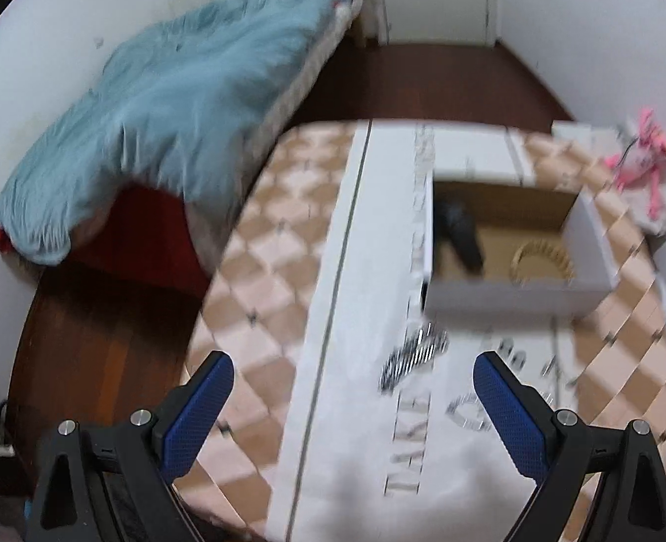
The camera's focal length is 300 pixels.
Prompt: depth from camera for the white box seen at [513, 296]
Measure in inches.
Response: About 8.6 in.

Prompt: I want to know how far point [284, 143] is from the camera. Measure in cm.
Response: About 47.9 cm.

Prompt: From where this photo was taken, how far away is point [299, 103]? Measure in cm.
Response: About 66.1 cm.

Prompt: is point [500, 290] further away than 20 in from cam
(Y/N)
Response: N.

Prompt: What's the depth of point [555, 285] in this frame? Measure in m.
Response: About 0.194 m.

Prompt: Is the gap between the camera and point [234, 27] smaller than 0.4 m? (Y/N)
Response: N.

